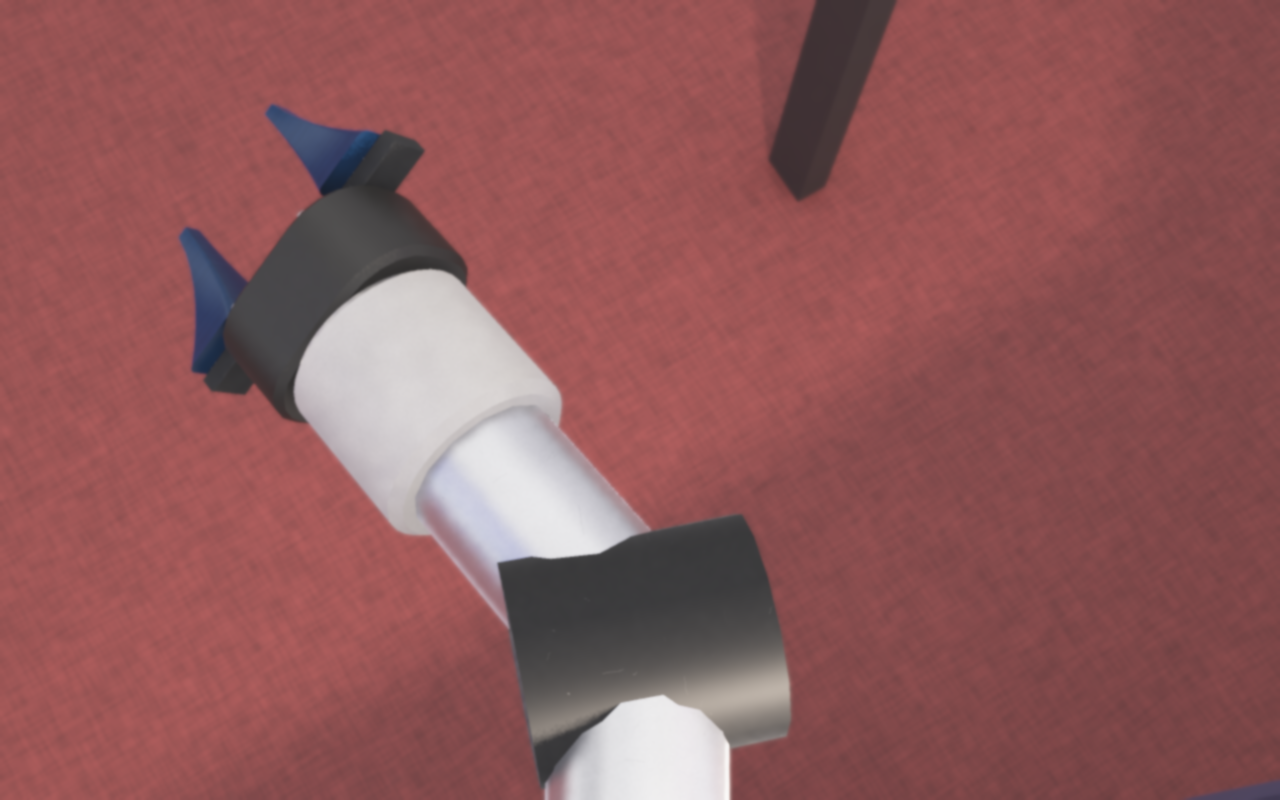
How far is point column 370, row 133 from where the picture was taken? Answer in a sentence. Point column 370, row 133 sits 0.49 metres from the camera.
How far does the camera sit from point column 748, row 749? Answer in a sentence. The estimated depth of point column 748, row 749 from the camera is 1.46 metres.
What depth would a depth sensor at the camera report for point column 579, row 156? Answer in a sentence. The depth of point column 579, row 156 is 1.61 metres.
